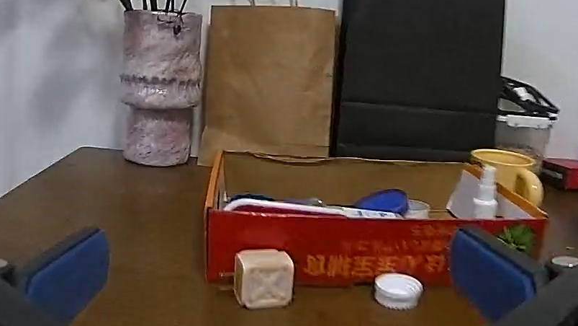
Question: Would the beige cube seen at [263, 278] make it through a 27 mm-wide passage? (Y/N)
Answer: N.

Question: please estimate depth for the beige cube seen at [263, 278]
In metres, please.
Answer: 0.416 m.

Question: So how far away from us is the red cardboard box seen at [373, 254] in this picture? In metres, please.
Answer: 0.460 m.

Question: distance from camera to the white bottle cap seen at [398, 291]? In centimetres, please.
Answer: 43.1 cm.

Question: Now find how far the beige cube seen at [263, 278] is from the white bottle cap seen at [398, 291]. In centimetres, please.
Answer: 11.7 cm.

